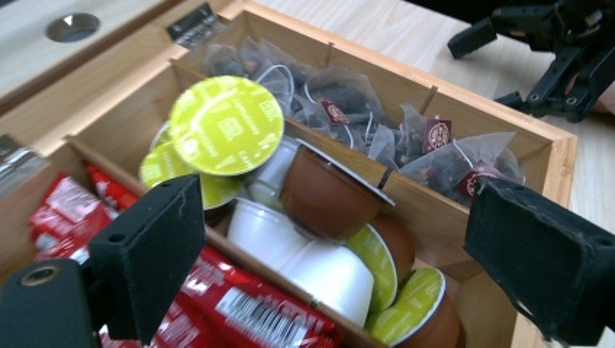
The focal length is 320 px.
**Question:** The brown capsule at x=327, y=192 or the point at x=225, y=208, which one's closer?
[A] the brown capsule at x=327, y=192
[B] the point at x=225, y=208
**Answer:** A

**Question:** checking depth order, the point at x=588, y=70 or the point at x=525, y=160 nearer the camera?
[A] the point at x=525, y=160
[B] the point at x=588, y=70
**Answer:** A

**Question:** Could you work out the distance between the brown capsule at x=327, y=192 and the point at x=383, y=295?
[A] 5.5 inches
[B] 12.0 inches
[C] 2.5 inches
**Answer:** C

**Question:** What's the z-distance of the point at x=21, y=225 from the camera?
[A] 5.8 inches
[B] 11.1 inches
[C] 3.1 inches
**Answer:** A

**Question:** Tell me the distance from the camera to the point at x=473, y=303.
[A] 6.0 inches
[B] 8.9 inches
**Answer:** A

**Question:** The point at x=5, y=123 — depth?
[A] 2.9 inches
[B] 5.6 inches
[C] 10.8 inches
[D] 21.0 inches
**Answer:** B

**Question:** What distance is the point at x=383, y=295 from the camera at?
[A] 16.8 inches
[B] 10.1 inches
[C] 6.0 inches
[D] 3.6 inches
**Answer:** C

